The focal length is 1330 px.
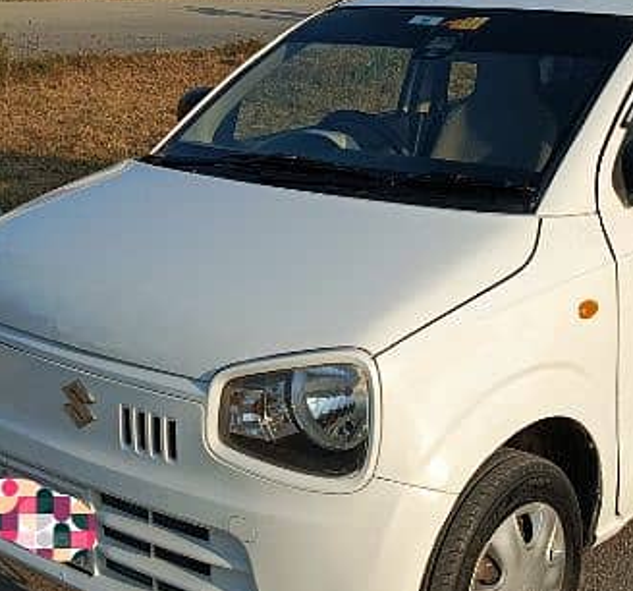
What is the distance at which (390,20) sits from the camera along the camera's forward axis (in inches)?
178

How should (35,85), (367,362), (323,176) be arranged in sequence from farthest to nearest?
(35,85) > (323,176) > (367,362)

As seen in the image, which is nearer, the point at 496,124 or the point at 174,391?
the point at 174,391

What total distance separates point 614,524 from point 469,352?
901mm

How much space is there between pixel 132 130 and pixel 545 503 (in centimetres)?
748

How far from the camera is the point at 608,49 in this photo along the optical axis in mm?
3901

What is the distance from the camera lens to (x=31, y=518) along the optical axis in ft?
10.8

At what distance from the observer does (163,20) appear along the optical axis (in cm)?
2402

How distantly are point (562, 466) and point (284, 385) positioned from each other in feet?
3.07

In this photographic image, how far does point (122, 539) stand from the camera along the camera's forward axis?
313 centimetres

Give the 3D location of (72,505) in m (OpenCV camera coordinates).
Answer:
(-0.57, 0.49, 3.20)

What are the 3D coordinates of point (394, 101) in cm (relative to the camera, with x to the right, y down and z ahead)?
(26, -64, 440)

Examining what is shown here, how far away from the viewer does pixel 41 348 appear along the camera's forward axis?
3.21 meters

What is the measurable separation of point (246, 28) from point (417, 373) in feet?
67.9

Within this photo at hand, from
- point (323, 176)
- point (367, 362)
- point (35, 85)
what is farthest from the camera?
point (35, 85)

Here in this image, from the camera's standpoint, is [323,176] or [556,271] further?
[323,176]

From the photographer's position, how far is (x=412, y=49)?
172 inches

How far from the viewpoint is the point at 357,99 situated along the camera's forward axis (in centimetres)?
452

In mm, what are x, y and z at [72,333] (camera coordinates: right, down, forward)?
(-565, 86, 3165)

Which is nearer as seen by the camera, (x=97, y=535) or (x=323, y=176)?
(x=97, y=535)

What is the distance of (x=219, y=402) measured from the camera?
2.91 metres

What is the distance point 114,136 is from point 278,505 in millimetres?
7396

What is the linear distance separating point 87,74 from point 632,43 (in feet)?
32.6
